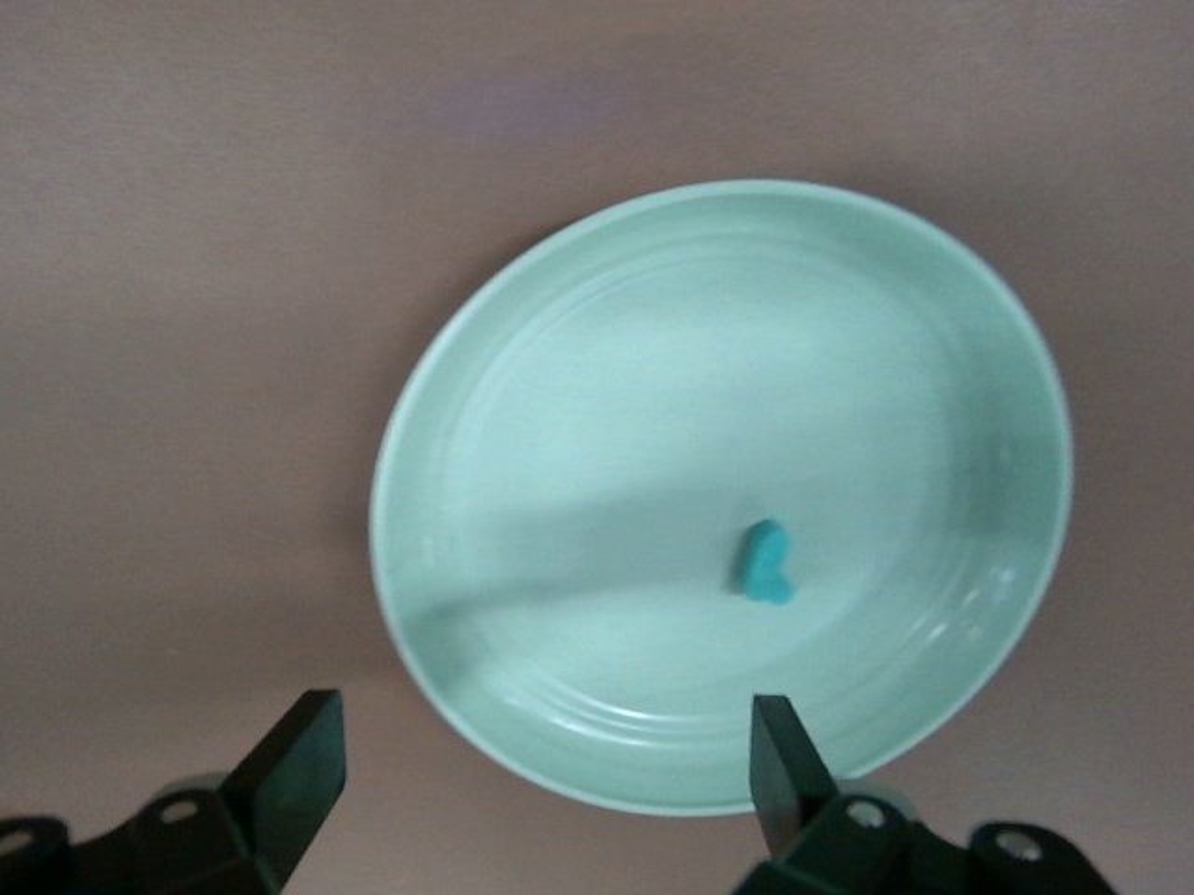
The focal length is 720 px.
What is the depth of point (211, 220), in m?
0.188
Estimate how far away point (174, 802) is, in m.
0.109
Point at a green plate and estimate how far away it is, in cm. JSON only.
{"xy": [560, 373], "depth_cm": 20.3}
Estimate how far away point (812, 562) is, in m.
0.233
